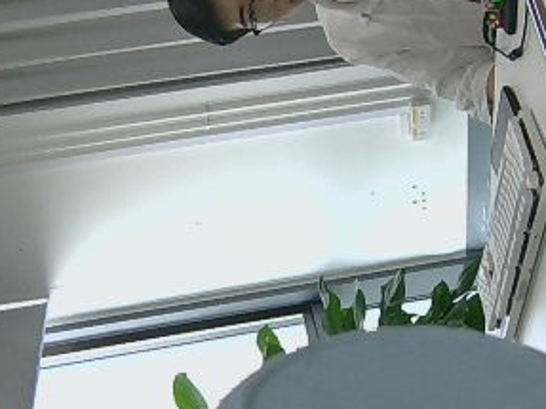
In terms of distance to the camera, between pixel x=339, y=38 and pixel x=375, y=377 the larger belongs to pixel x=339, y=38.
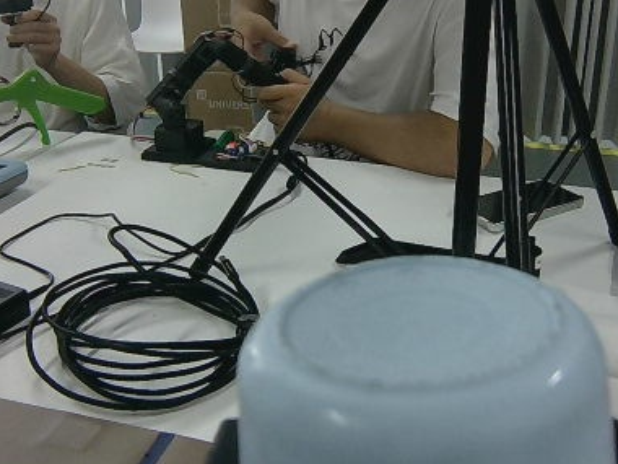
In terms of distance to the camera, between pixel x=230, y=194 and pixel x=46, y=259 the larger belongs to pixel x=230, y=194.
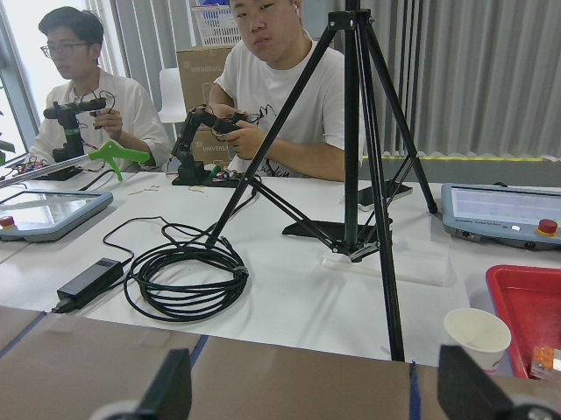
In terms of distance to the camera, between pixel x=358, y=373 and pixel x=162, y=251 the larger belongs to pixel x=162, y=251.
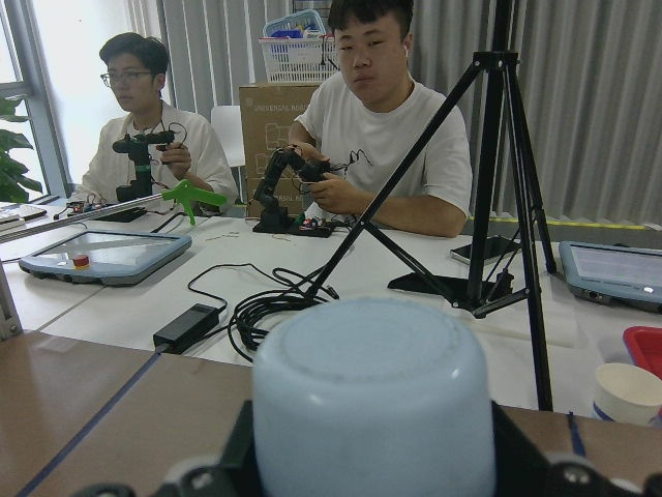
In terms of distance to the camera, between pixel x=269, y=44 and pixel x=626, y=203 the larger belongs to pixel x=626, y=203.
